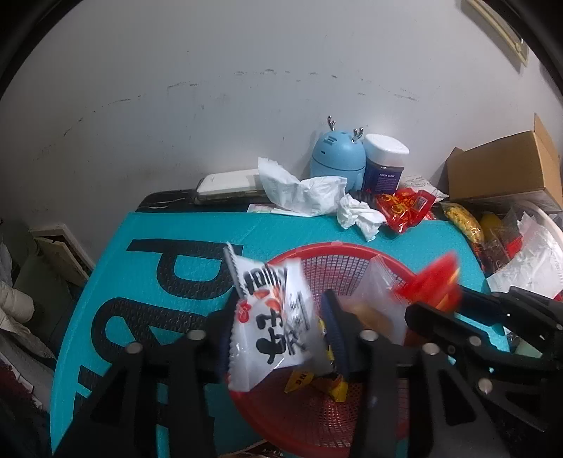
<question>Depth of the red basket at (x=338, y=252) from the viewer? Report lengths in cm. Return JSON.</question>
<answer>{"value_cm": 19.3}</answer>
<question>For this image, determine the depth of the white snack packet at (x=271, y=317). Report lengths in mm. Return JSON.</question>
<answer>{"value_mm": 103}</answer>
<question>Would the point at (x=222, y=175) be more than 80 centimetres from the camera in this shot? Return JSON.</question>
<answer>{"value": false}</answer>
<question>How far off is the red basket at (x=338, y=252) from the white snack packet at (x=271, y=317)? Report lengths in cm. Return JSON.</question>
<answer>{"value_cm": 11.0}</answer>
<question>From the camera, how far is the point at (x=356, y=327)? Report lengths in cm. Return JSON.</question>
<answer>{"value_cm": 8.3}</answer>
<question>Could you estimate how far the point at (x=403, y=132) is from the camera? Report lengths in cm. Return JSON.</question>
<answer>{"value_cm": 30.2}</answer>
